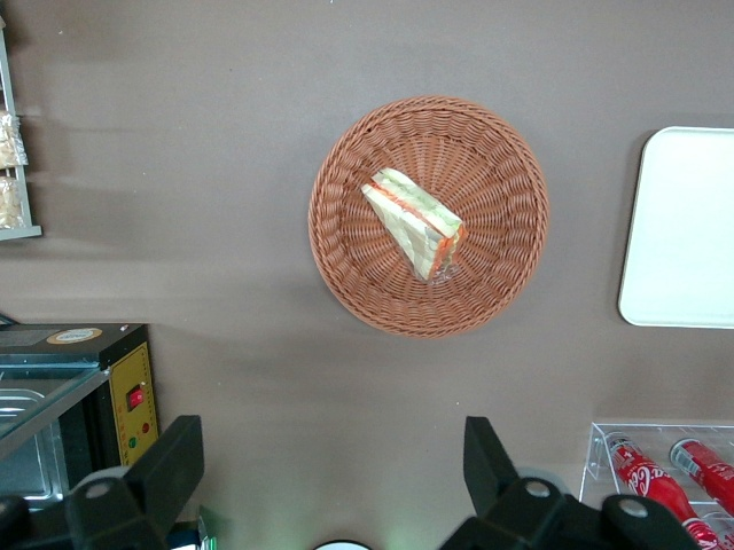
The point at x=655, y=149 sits 57.3 cm from the camera.
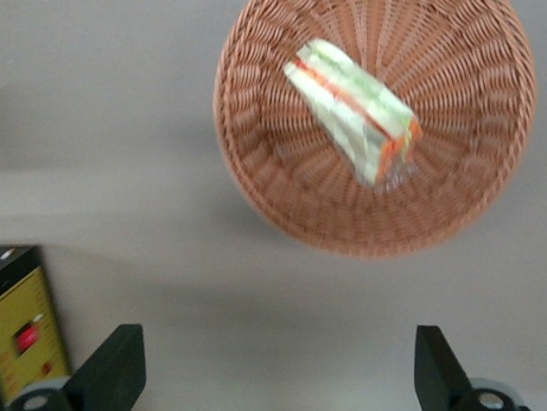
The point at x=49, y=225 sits 55.8 cm from the camera.
